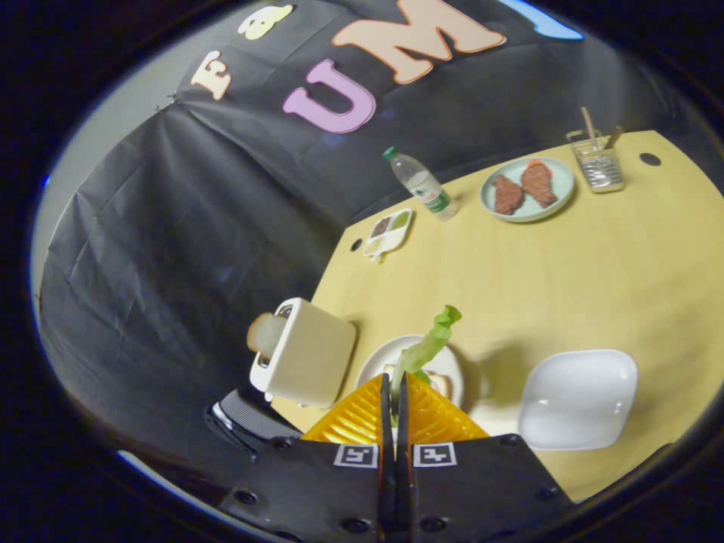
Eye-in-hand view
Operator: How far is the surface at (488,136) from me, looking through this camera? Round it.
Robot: I'd say 0.56 m.
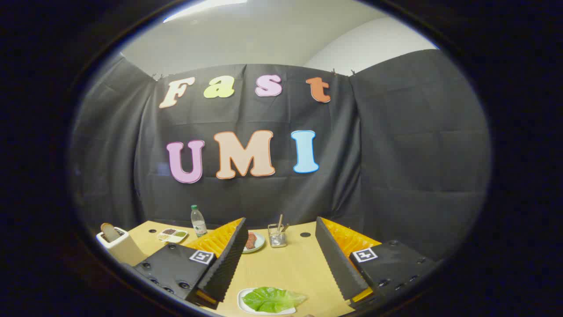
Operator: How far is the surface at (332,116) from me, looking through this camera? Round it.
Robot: I'd say 0.99 m.
